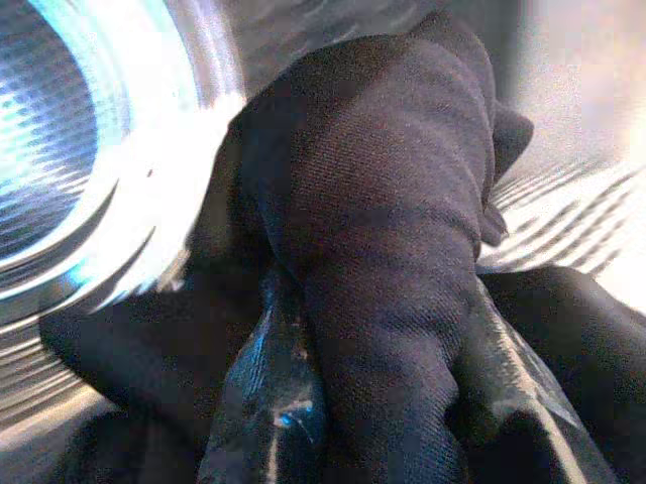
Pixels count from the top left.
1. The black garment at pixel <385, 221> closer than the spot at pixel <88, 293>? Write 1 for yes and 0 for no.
1
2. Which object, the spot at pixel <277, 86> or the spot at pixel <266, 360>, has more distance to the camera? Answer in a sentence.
Out of the spot at pixel <277, 86> and the spot at pixel <266, 360>, the one further from the camera is the spot at pixel <277, 86>.
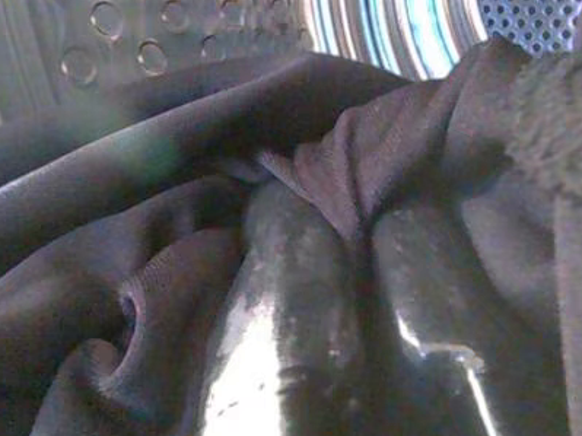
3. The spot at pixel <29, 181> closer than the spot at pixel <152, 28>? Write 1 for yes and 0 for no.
1
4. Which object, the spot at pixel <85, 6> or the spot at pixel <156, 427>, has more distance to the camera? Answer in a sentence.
Out of the spot at pixel <85, 6> and the spot at pixel <156, 427>, the one further from the camera is the spot at pixel <85, 6>.
